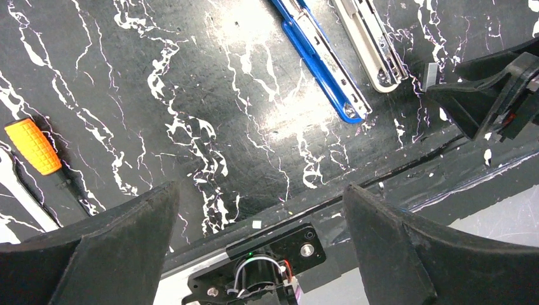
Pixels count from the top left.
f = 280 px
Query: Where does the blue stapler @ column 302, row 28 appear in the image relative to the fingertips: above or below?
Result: above
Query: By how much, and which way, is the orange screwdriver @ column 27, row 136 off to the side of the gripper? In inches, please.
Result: 9.9 in left
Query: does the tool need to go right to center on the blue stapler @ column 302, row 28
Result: yes
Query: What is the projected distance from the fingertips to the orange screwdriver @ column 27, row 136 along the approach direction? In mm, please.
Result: 118 mm
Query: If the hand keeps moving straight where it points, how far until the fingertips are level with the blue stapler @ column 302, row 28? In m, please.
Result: 0.206 m
